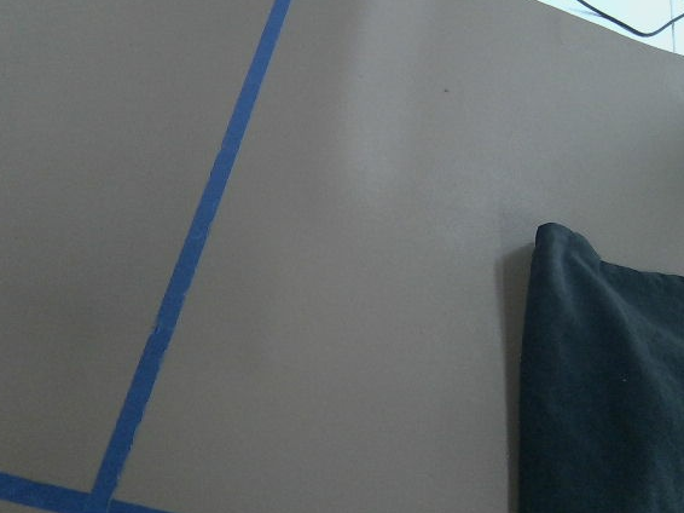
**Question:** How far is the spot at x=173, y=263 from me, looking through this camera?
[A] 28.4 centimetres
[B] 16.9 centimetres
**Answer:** [A] 28.4 centimetres

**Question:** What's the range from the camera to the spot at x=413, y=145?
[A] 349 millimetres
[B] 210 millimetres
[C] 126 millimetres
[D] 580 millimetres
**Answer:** [A] 349 millimetres

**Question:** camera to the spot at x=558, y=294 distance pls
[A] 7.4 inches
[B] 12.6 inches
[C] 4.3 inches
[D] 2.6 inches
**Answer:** [B] 12.6 inches

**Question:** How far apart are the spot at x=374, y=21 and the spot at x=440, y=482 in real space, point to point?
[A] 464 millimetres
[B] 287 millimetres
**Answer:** [B] 287 millimetres

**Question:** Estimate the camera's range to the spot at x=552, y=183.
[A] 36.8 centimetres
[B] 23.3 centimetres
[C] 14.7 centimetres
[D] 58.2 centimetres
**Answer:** [A] 36.8 centimetres

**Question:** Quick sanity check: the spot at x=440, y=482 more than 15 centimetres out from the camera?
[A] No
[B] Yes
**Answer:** [B] Yes

